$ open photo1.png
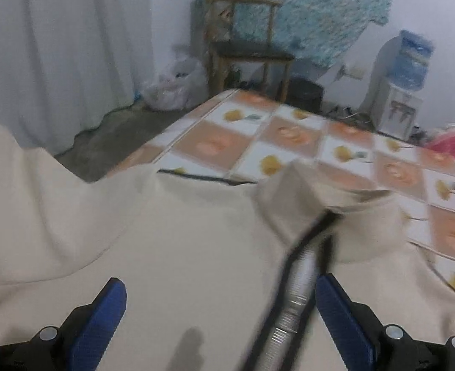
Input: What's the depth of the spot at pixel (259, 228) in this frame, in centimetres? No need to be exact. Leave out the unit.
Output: 26
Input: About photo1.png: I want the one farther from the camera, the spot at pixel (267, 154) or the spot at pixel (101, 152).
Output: spot at pixel (101, 152)
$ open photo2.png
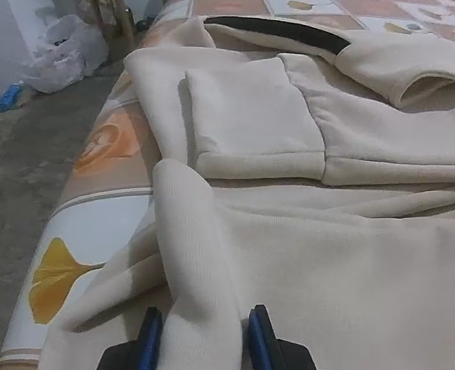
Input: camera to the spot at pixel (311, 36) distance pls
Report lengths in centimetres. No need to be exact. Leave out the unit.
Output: 25
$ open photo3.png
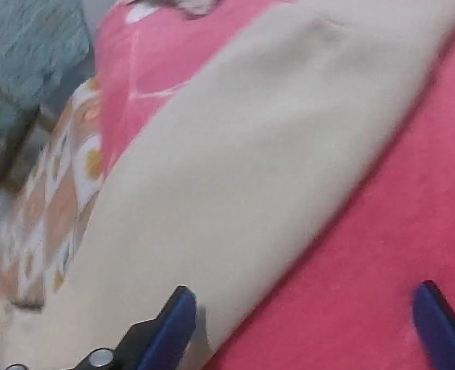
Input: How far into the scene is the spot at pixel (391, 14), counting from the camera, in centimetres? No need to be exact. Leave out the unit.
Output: 14
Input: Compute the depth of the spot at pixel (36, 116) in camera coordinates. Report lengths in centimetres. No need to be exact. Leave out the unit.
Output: 127
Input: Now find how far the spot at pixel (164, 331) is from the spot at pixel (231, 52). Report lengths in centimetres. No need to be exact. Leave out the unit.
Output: 15
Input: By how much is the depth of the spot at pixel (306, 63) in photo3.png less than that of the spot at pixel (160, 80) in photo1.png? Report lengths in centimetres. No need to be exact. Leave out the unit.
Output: 137
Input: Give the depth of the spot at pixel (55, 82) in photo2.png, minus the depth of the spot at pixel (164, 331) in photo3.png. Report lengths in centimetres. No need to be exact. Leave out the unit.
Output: 128
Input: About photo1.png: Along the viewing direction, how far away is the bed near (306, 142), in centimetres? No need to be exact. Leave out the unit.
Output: 42
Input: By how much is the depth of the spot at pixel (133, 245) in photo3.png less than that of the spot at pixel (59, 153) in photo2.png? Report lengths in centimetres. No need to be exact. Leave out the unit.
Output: 89
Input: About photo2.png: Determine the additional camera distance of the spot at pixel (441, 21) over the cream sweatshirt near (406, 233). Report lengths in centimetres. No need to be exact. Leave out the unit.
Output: 25
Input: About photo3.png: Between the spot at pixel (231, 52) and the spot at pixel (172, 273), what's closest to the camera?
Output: spot at pixel (172, 273)
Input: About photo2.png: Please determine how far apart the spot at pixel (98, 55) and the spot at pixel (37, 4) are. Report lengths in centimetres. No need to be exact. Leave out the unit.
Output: 51
